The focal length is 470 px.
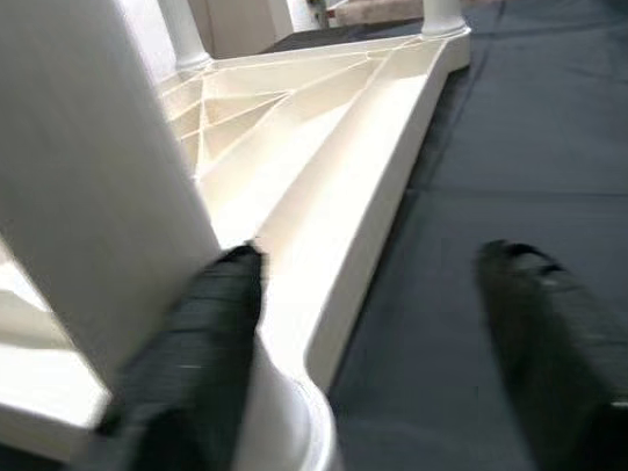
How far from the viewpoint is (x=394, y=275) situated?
0.241 m

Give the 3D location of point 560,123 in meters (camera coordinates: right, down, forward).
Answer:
(0.188, -0.085, 0.345)

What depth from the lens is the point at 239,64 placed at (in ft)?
1.975

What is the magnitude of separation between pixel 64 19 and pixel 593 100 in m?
0.408

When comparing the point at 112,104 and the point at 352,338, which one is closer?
the point at 112,104

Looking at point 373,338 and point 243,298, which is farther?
point 373,338

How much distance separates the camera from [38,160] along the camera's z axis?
69 millimetres

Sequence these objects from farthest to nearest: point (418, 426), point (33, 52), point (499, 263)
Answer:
point (418, 426) → point (499, 263) → point (33, 52)

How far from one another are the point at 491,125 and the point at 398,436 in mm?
283

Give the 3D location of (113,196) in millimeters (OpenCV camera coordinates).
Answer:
(-32, -6, 75)

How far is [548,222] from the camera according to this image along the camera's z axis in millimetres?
249

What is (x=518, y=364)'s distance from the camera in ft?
0.264

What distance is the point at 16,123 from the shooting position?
0.217 ft

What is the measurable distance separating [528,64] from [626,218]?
30.3cm

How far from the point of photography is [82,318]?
0.269 ft

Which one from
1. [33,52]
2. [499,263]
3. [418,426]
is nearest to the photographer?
[33,52]

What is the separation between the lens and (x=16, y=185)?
0.228 feet

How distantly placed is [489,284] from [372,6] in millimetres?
1128

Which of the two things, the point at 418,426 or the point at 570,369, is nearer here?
the point at 570,369

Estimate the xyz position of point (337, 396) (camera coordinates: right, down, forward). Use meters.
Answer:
(0.009, 0.063, 0.186)

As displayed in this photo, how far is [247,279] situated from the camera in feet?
0.285

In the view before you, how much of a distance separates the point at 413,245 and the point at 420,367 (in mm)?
86

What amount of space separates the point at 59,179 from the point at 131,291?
0.022 m
